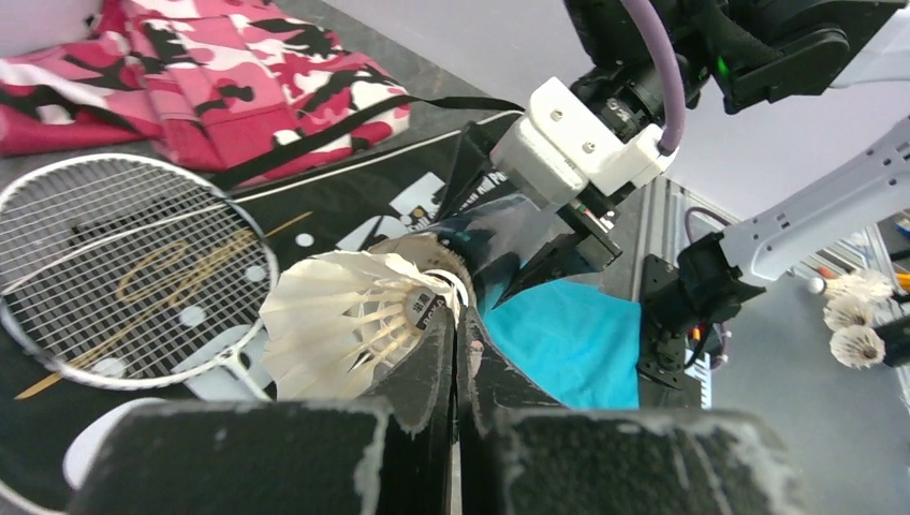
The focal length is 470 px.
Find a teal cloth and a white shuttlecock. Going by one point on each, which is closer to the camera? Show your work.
Teal cloth: pixel (563, 327), depth: about 53.1 cm
White shuttlecock: pixel (857, 346), depth: about 72.3 cm
Compare the depths: 53.1 < 72.3
Closer: teal cloth
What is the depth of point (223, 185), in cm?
47.9
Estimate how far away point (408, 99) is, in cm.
61.1
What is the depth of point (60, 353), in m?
0.35
